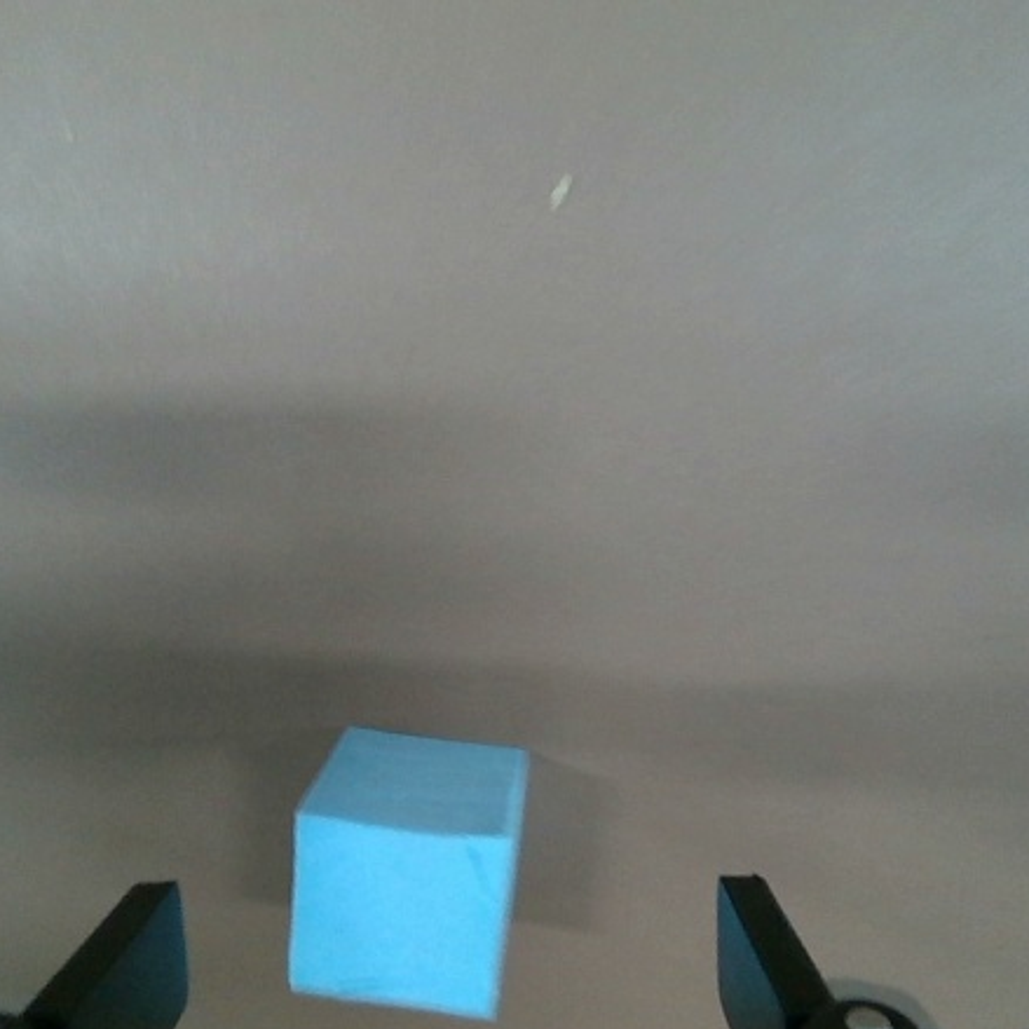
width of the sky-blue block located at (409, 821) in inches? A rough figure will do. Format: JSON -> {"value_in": 2}
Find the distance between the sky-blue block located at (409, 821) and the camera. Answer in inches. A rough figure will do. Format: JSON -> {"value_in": 10}
